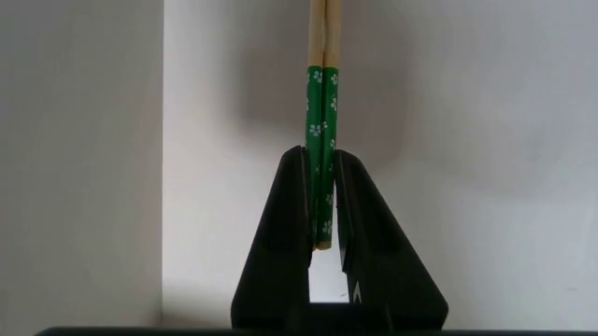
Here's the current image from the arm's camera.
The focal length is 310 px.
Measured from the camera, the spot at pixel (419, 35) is 14.7cm away.
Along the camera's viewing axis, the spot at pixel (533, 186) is 15.2cm out.
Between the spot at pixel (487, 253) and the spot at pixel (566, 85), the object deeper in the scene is the spot at pixel (487, 253).
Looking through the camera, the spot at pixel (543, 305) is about 16.7cm away.
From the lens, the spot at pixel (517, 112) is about 14.6cm away.
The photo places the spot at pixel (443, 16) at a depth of 14.3cm.
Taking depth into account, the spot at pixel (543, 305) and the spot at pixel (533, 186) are 7.0cm apart.
